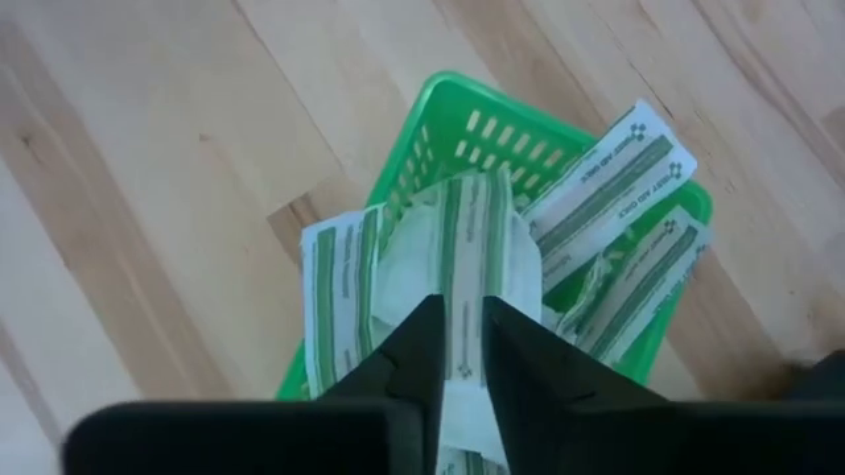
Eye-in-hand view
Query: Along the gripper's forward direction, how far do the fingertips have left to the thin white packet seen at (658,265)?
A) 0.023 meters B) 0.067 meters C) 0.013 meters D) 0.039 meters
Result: D
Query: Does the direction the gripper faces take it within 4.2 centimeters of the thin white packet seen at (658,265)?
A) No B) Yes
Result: A
